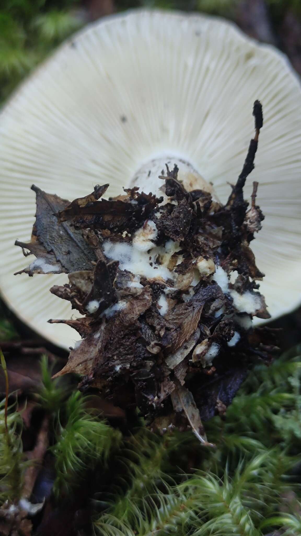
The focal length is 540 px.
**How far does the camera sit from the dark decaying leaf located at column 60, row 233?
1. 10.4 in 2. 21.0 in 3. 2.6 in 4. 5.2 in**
4

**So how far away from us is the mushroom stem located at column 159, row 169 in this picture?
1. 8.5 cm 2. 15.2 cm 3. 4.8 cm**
2

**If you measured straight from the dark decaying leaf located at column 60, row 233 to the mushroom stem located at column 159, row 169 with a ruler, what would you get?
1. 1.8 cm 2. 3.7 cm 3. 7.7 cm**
2

